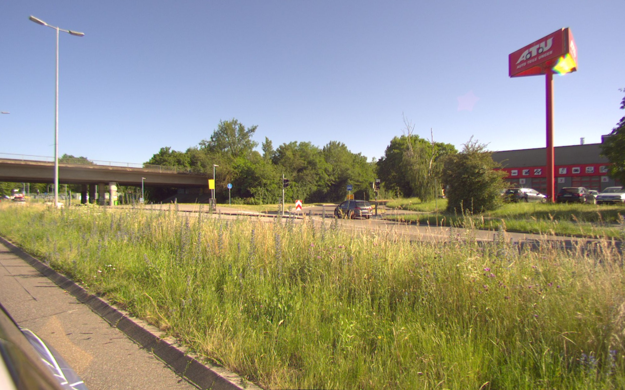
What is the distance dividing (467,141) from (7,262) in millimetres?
28704

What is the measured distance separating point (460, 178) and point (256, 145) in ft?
157

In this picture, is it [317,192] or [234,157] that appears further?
[317,192]

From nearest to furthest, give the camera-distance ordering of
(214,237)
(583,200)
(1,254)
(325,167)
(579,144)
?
(214,237) → (1,254) → (583,200) → (579,144) → (325,167)

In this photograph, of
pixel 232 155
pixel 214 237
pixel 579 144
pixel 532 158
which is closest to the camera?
pixel 214 237

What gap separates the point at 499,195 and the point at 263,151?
56.9m

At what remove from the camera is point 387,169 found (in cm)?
6614

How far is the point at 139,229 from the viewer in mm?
8140

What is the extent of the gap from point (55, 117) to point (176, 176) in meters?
48.2

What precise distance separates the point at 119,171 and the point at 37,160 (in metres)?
10.8

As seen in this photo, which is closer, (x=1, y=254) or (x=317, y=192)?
(x=1, y=254)

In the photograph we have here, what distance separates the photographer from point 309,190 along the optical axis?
70.8 meters

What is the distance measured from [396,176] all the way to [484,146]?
4087cm

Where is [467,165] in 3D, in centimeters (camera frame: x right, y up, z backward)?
(1317, 226, -2667)

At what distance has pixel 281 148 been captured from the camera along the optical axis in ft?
249

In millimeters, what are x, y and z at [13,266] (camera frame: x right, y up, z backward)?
(-6355, -1513, -7008)

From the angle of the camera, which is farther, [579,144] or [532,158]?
[532,158]

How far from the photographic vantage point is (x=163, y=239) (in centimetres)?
659

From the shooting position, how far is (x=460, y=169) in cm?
2732

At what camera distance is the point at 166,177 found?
63.6m

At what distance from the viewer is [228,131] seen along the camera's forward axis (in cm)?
6175

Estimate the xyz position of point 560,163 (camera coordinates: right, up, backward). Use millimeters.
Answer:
(34582, 4095, -44414)

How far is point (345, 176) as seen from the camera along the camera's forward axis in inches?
3147
